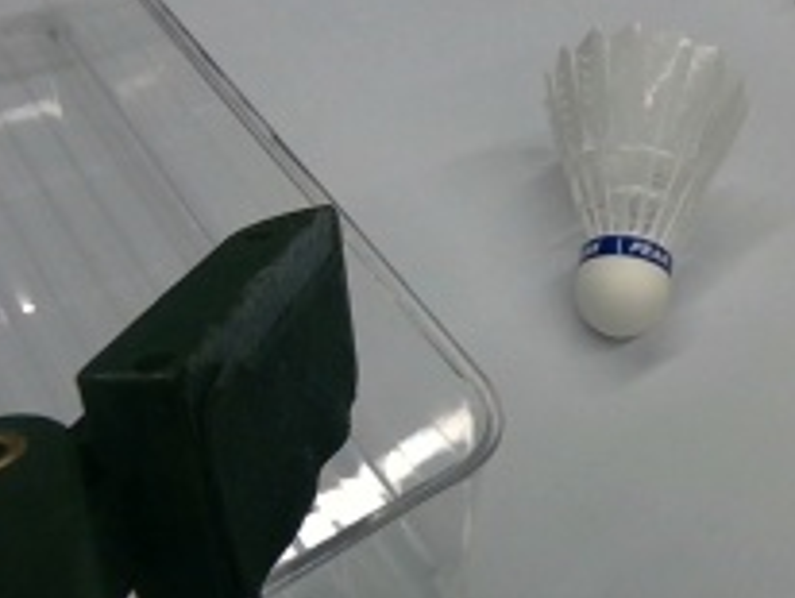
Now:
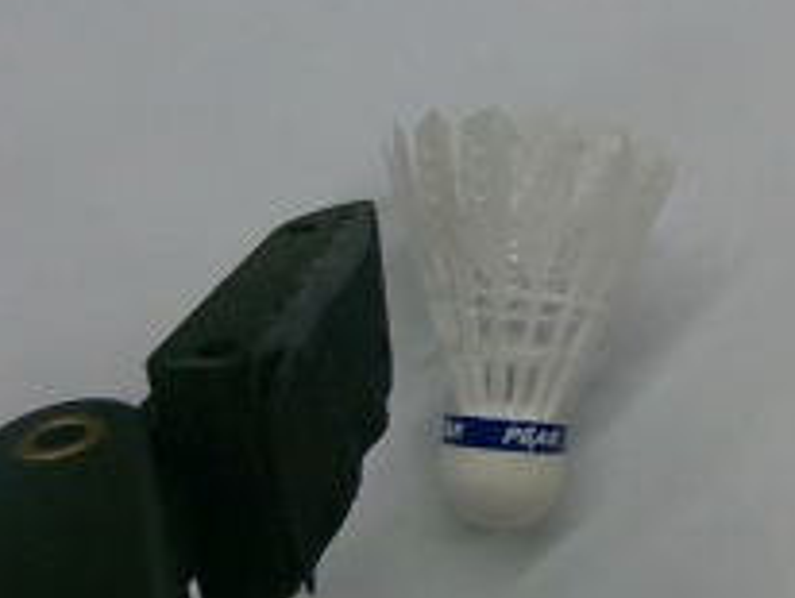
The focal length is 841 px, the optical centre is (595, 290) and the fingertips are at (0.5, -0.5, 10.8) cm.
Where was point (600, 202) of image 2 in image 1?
[702, 92]
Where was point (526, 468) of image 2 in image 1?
[645, 274]
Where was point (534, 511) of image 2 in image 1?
[643, 322]
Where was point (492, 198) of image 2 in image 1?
[631, 84]
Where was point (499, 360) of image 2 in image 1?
[627, 196]
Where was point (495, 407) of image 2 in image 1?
[623, 230]
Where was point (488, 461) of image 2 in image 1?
[617, 264]
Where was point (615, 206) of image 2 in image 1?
[711, 99]
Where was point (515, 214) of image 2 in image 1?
[647, 92]
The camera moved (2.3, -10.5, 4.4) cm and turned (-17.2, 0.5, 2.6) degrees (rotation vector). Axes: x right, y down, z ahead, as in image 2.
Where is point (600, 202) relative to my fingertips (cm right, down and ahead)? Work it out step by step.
Same point in image 1: (702, 92)
Lens distortion: small
Corrected for the turn = (702, 92) rotated by (17.2, -0.5, -2.6) degrees = (691, -209)
Disparity in y = -209 − 202 = -411 px
Pixels from centre = -209 − 290 = -499 px
Depth = (focal length × move down − pixels from centre × move ahead) ÷ disparity = (841 × (-10.5) − (-499) × 4.4) ÷ (-411) = (-8830.5 − (-2195.6)) ÷ (-411) = -6634.9 ÷ (-411) = 16.1 cm
Right of the camera = (x − centre x) × depth ÷ focal length = (600 − 595) × 16.1 ÷ 841 = 0.1 cm
Down from the camera = (y − centre y) × depth ÷ focal length = (202 − 290) × 16.1 ÷ 841 = -1.7 cm
Offset = (right, down, depth) − fingertips = (0.1, -1.7, 16.1) − (0.5, -0.5, 10.8) = (-0.4, -1.2, 5.3) cm
If I closed now, would that point be between the fingertips? no
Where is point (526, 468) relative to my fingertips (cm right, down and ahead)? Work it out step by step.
Same point in image 1: (645, 274)
Lens distortion: small
Corrected for the turn = (645, 274) rotated by (17.2, -0.5, -2.6) degrees = (633, 10)
Disparity in y = 10 − 468 = -458 px
Pixels from centre = 10 − 290 = -280 px
Depth = (focal length × move down − pixels from centre × move ahead) ÷ disparity = (841 × (-10.5) − (-280) × 4.4) ÷ (-458) = (-8830.5 − (-1232)) ÷ (-458) = -7598.5 ÷ (-458) = 16.6 cm
Right of the camera = (x − centre x) × depth ÷ focal length = (526 − 595) × 16.6 ÷ 841 = -1.4 cm
Down from the camera = (y − centre y) × depth ÷ focal length = (468 − 290) × 16.6 ÷ 841 = 3.5 cm
Offset = (right, down, depth) − fingertips = (-1.4, 3.5, 16.6) − (0.5, -0.5, 10.8) = (-1.9, 4.0, 5.8) cm
If I closed now, would that point be between the fingertips? no
